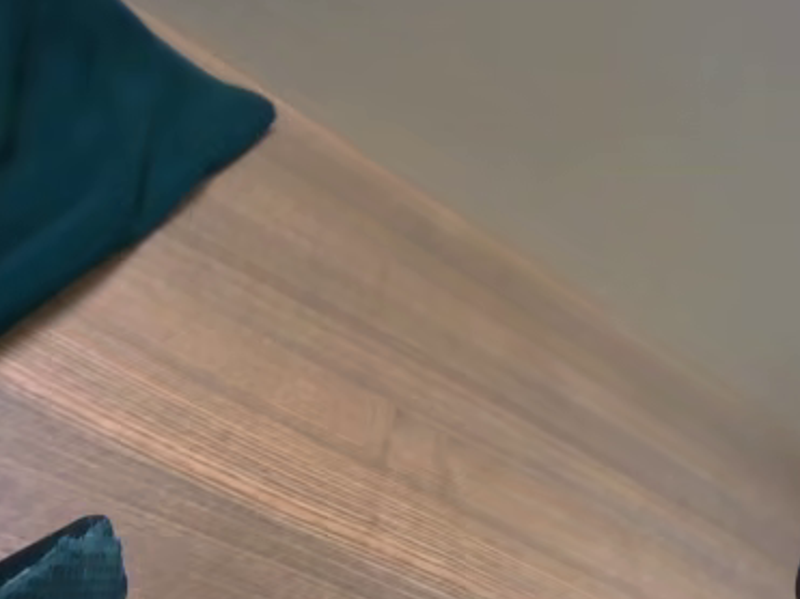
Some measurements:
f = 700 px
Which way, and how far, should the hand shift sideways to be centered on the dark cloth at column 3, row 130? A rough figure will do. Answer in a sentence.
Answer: The lateral shift required before the jaws line up with the dark cloth at column 3, row 130 is 9 in to the left.
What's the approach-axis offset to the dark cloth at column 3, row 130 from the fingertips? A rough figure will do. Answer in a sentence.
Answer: The forward offset of the dark cloth at column 3, row 130 from the gripper's fingertips along the gripper's pointing direction is 10 in.
